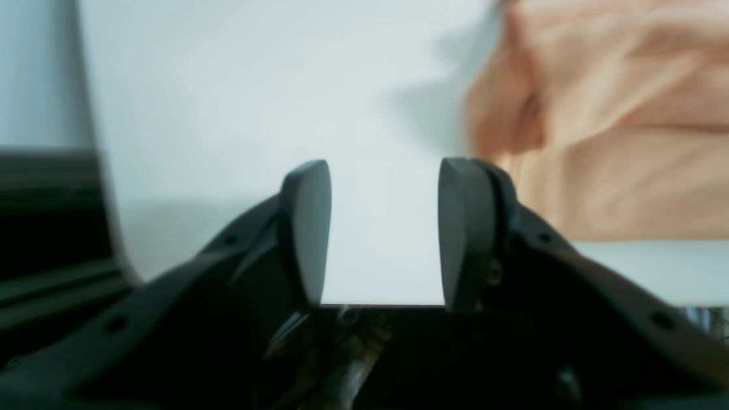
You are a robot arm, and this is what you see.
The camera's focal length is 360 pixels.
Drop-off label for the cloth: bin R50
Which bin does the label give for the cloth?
The label gives bin R50 for the cloth.

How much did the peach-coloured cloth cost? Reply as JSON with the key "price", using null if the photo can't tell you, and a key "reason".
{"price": null, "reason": "The photo does not show what the cloth cost."}

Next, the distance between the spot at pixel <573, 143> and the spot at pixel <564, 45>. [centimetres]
5.2

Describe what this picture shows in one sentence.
A black two-fingered gripper reaches over a white tabletop with a crumpled peach-coloured cloth lying on its right side.

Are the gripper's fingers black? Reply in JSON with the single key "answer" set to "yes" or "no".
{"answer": "yes"}

